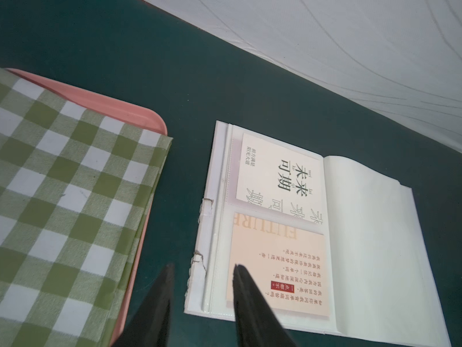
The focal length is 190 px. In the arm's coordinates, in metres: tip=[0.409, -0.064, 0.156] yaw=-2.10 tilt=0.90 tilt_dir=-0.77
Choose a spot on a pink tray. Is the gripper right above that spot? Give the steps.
Pink tray: pixel (109, 104)
Spot straight below the gripper: (171, 266)
Gap right in the picture ≈ -0.092 m
Gap up in the picture ≈ 0.184 m
Picture right, in the arm's axes = (cos(yaw), sin(yaw)) = (cos(-2.10), sin(-2.10)) = (-0.505, -0.863)
Picture up, in the arm's axes = (-sin(yaw), cos(yaw)) = (0.863, -0.505)
Move = gap right · picture right + gap up · picture up = -0.092 · (-0.505, -0.863) + 0.184 · (0.863, -0.505) = (0.205, -0.014) m
Goal = tip + move = (0.409, -0.064) + (0.205, -0.014) = (0.614, -0.078) m
Distance to move = √(0.205² + (-0.014)²) = 0.205 m
Lined up (within 0.02 m)? 0.205 ≥ 0.02, so no
